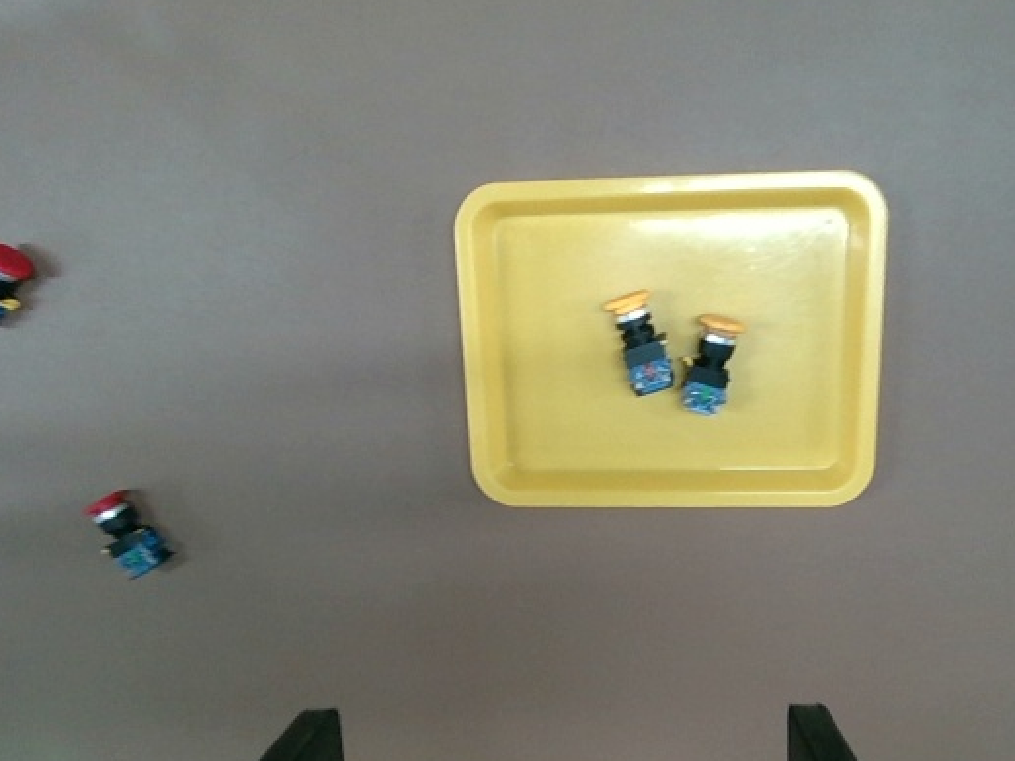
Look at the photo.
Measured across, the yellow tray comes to 333 millimeters.
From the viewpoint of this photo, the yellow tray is 604 millimeters away.
